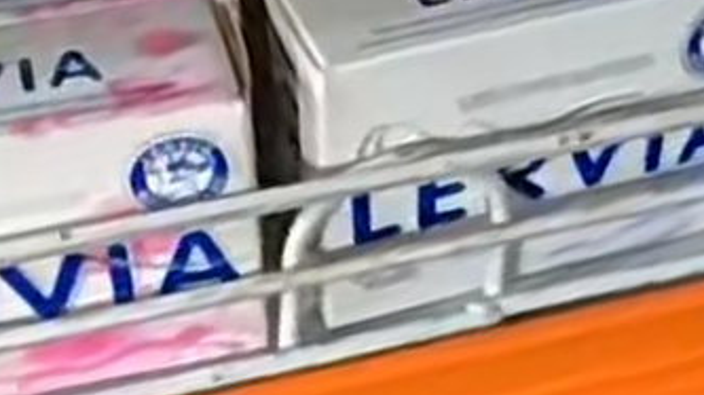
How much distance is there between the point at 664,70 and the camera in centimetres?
28.1

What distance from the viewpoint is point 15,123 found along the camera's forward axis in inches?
9.70

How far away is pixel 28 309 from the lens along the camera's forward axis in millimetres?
269

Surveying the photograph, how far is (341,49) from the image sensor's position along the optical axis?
261 mm

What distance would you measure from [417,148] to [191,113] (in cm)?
4.2

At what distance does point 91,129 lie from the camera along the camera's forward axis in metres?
0.248

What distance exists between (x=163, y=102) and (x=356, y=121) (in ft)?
0.115

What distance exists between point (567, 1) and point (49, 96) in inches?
3.66

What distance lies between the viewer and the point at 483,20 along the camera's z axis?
0.881 feet

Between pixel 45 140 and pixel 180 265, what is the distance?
0.121 ft

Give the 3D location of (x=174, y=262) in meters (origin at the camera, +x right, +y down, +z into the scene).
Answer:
(-0.031, 0.012, 0.270)

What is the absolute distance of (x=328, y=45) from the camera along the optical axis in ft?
0.859

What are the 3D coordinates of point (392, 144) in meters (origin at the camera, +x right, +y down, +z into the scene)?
(0.007, -0.009, 0.271)

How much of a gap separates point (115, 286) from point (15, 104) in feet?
0.128

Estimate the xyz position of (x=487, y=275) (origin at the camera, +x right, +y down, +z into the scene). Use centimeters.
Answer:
(2.7, 1.5, 29.5)

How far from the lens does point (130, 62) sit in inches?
10.10

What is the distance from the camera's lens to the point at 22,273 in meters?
0.266

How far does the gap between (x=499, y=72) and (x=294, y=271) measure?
52 mm
